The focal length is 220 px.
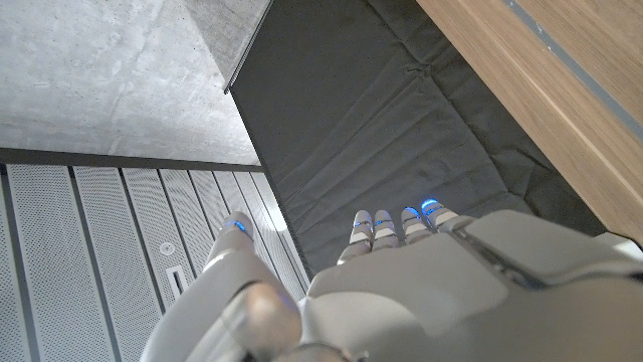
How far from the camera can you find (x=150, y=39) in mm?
914

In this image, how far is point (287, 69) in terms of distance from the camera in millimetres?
990

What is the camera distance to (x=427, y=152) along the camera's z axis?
2.262ft

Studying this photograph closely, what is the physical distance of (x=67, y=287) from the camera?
35.65 inches

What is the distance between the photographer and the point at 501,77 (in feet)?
1.444

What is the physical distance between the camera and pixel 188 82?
1.152 meters

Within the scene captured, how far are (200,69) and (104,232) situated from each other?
34.15 inches

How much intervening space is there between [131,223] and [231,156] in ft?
2.767

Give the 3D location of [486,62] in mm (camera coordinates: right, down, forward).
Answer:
(334, -242, 454)

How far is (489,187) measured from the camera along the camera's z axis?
23.38 inches

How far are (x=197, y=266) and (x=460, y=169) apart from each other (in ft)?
4.624

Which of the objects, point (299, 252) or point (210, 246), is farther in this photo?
point (210, 246)

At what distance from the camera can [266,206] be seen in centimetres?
200.9

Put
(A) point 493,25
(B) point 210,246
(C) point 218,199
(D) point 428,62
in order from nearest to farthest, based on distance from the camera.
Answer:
(A) point 493,25, (D) point 428,62, (B) point 210,246, (C) point 218,199

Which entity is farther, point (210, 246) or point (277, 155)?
point (210, 246)

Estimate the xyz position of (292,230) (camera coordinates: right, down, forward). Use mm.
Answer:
(-135, 162, 1012)

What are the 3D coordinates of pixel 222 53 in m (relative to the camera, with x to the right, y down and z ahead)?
(-0.502, -0.637, 1.118)

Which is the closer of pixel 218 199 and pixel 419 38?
pixel 419 38

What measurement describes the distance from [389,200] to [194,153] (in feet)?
4.748

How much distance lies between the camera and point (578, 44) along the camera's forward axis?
0.245 meters

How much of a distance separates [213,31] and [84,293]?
3.842 feet

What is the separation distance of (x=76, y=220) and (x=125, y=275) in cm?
30.9

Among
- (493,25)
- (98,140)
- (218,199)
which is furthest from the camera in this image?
(218,199)
